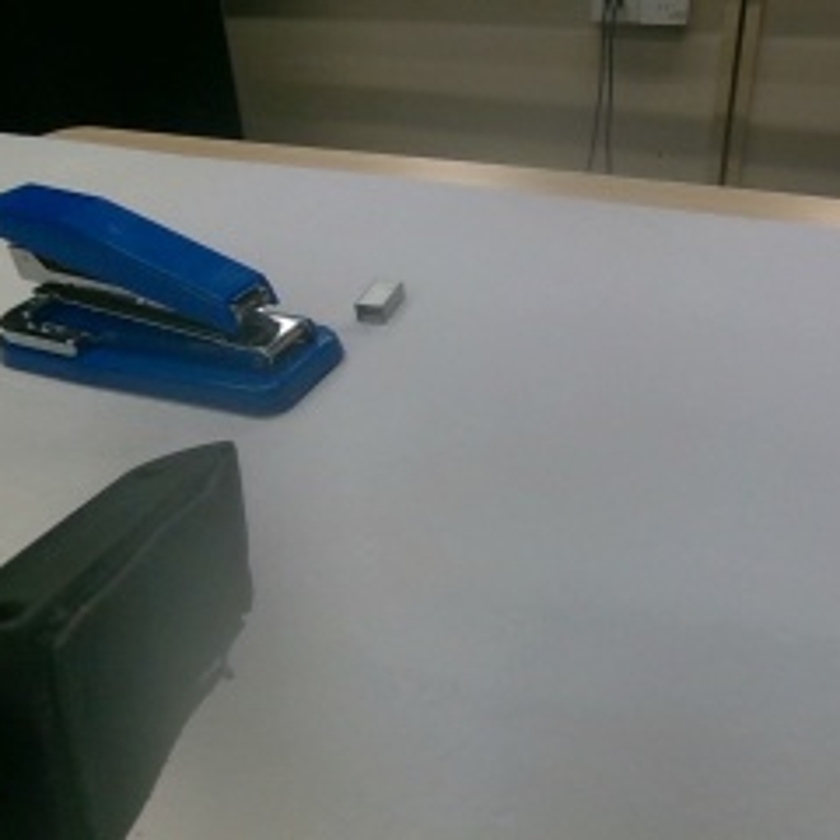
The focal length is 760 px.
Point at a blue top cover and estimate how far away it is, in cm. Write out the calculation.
Position in the image: (75, 229)
Edge pixels: (115, 285), (142, 217)
Size in the image = sqrt((142 - 115)^2 + (285 - 217)^2) = 73 px
True size ≈ 2.7 cm
Distance from the camera = focal length * true size / size in the image = 760 * 2.7 / 73 = 28.1 cm
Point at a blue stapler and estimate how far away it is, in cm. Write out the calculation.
Position in the image: (152, 320)
Edge pixels: (140, 390), (172, 232)
Size in the image = sqrt((172 - 140)^2 + (390 - 232)^2) = 161 px
True size ≈ 5.8 cm
Distance from the camera = focal length * true size / size in the image = 760 * 5.8 / 161 = 27.4 cm
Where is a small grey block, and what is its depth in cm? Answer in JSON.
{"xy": [379, 302], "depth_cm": 31.1}
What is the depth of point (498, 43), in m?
1.410
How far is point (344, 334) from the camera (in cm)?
30.6
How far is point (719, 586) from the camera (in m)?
0.196
